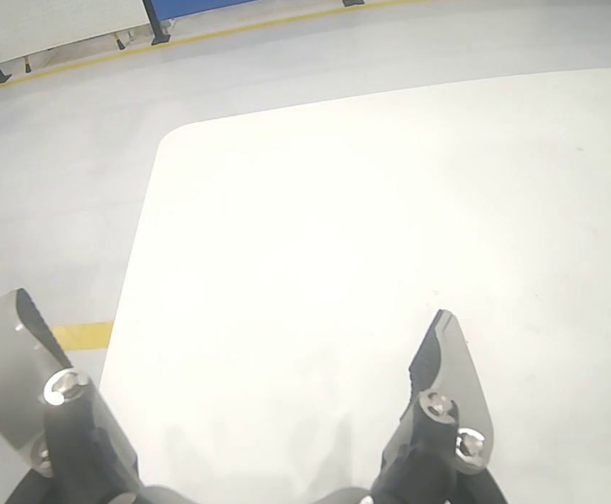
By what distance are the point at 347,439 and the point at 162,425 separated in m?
0.143

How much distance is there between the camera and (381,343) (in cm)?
28.6

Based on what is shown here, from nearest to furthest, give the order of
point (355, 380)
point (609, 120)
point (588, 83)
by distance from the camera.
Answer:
1. point (355, 380)
2. point (609, 120)
3. point (588, 83)

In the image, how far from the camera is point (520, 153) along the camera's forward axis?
1.476 feet

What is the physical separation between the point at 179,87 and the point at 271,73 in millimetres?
575

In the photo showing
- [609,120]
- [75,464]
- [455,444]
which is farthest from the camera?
[609,120]

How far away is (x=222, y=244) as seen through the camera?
372 millimetres

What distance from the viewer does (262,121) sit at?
53.6 centimetres

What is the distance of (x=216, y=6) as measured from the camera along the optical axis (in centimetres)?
260.7

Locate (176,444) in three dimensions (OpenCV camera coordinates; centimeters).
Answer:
(-9.7, 14.5, 23.3)

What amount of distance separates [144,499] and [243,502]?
7.74 inches

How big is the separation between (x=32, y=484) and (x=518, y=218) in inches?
16.79

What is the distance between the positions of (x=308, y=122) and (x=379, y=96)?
0.112m

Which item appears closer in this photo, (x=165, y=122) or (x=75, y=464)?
(x=75, y=464)

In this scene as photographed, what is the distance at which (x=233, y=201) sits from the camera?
0.420 m

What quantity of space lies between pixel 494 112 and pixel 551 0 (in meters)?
2.792

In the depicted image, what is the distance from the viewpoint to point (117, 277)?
1.245m

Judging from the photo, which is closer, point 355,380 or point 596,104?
point 355,380

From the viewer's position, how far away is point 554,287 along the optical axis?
12.47 inches

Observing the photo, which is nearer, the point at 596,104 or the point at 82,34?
the point at 596,104

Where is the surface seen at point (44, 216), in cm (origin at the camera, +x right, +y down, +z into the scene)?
(-125.3, -18.6, 151.2)

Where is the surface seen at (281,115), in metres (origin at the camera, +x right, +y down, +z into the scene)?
(-0.037, -0.204, 0.542)

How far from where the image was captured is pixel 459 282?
32.6cm
